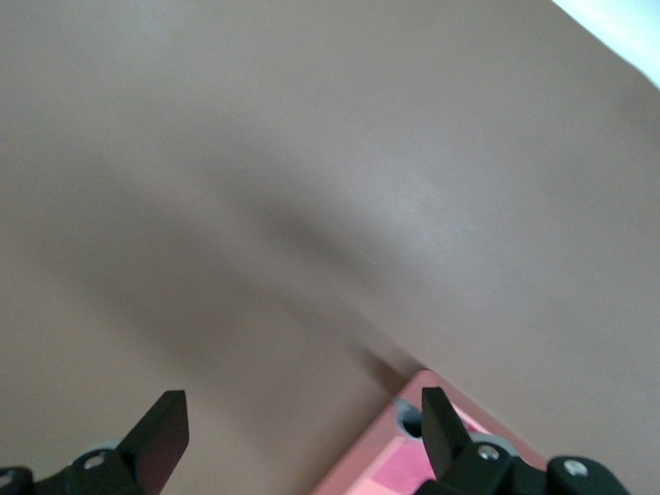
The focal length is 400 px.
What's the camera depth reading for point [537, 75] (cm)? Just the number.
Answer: 43.0
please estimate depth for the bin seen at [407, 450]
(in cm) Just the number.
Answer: 45.7
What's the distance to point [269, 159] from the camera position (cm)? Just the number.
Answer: 46.5
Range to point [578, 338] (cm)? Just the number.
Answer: 45.0
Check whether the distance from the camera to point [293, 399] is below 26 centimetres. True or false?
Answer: False
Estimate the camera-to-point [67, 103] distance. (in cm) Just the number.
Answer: 48.1
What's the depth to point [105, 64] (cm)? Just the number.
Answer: 47.3
